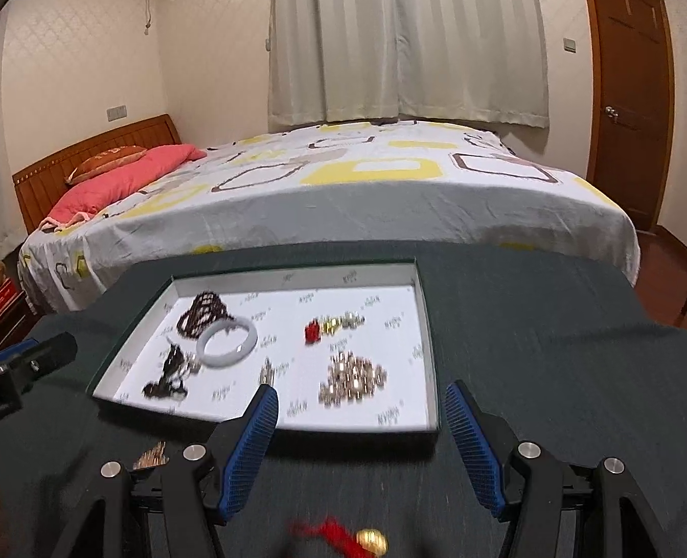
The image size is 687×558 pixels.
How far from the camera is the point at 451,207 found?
0.467 m

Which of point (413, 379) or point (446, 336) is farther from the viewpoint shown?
point (446, 336)

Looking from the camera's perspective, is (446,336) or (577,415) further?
(446,336)

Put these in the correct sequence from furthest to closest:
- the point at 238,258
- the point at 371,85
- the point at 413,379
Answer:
the point at 371,85, the point at 238,258, the point at 413,379

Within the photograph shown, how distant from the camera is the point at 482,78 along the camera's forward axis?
1.350 m

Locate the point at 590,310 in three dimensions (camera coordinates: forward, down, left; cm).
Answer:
(28.6, 2.9, -29.1)

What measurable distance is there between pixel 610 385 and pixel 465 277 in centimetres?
22.4

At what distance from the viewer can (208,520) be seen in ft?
0.162

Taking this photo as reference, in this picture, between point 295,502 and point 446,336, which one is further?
point 446,336

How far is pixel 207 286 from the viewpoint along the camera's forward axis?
0.388 m

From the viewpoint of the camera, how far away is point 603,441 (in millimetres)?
153

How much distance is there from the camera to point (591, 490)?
48mm

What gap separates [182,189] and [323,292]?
68.5 centimetres

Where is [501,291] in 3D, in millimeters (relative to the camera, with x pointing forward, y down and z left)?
(344, 11, -189)

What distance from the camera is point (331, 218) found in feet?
1.703

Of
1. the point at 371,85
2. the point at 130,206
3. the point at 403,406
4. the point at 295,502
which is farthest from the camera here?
the point at 371,85

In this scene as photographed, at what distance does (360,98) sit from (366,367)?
173.7 cm

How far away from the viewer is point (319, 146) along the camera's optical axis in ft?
3.232

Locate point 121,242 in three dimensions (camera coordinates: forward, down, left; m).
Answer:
(0.652, -0.108, 0.566)

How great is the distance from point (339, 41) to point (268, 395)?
6.264 ft

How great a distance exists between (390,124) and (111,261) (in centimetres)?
144.6

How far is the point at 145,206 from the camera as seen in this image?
0.741m

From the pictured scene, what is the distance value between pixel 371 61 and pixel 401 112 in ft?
1.172
